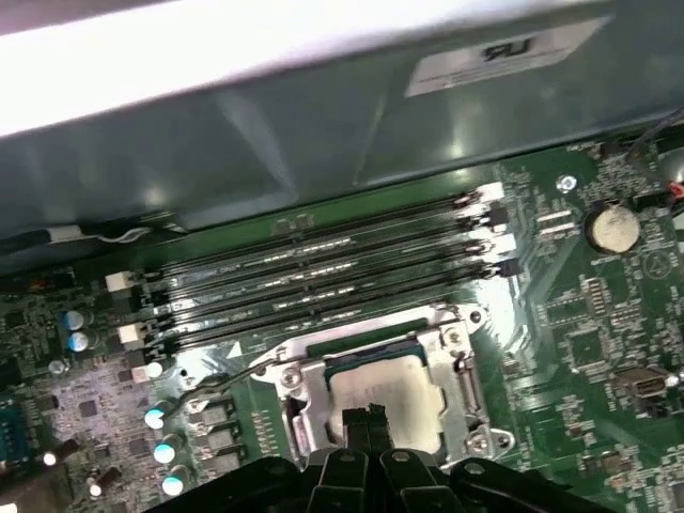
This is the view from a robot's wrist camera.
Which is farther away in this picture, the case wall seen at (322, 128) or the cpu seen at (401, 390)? the cpu
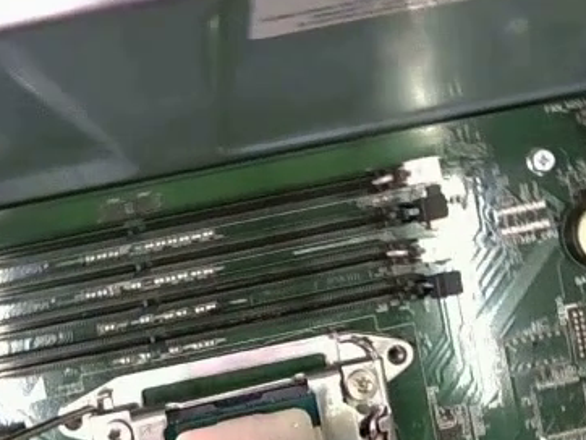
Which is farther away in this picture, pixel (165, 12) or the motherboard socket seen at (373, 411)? the motherboard socket seen at (373, 411)
